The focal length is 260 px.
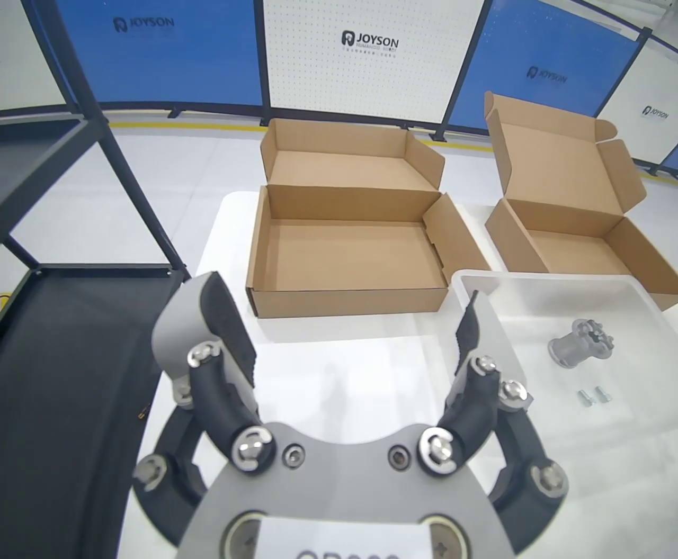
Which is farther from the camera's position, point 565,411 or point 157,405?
point 565,411

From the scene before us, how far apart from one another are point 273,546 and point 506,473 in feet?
0.227

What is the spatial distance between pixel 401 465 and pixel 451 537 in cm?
1.7

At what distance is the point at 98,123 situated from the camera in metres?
0.344

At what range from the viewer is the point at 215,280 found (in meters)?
0.102

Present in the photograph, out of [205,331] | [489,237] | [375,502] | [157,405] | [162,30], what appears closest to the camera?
[375,502]

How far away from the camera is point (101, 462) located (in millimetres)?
350

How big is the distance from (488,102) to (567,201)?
0.264 m

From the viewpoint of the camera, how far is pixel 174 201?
1.338 metres

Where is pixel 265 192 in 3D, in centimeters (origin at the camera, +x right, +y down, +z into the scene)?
(-11.7, -14.2, 40.5)

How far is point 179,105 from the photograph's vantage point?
1.702 m

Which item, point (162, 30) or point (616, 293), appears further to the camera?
point (162, 30)

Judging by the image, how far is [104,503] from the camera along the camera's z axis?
0.319m

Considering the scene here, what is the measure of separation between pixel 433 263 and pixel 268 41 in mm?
1846

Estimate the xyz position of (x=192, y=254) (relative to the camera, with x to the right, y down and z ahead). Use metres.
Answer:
(-0.671, -0.119, 1.142)

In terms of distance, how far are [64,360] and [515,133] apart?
3.295ft

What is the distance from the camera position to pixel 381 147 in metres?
0.589

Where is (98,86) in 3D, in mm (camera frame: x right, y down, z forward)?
(-1624, -1315, 1541)

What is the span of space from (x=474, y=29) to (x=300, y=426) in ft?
7.935

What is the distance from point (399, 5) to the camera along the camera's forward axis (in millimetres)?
1400

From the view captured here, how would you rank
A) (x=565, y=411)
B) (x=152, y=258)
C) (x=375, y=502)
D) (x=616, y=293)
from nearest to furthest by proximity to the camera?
(x=375, y=502)
(x=565, y=411)
(x=616, y=293)
(x=152, y=258)

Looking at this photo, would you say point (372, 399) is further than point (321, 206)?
No

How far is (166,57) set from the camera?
58.16 inches
